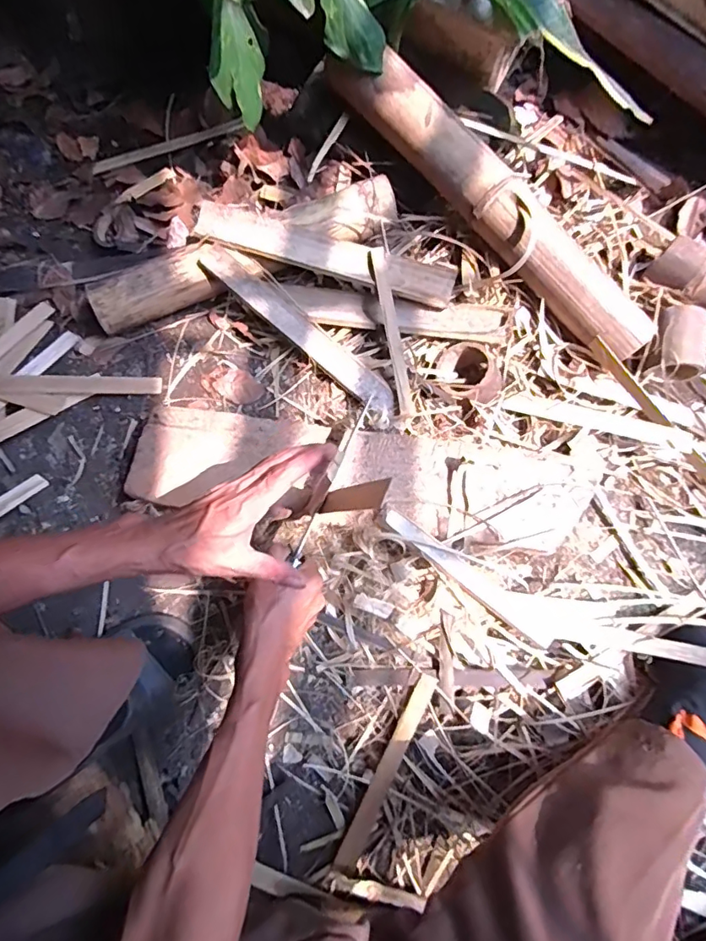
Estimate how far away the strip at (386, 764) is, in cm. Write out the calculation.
Opposite edges: (430, 675), (341, 872)
Real size ≈ 24.1 cm
Size in the image = sqrt((430 - 341)^2 + (872 - 675)^2) = 216 px
Focal length ≈ 510 px
Depth = focal length * real size / size in the image = 510 * 24.1 / 216 = 56.9 cm
